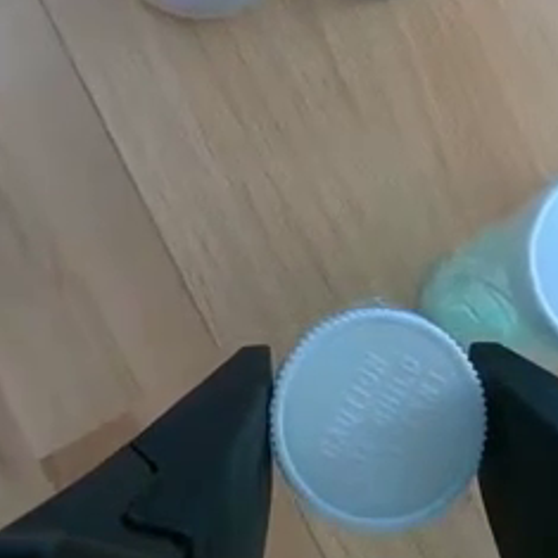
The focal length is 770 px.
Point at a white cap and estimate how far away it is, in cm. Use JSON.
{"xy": [376, 392], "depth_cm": 9.3}
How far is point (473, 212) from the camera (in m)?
0.166
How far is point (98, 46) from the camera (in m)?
0.161
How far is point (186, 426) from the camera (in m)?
0.078
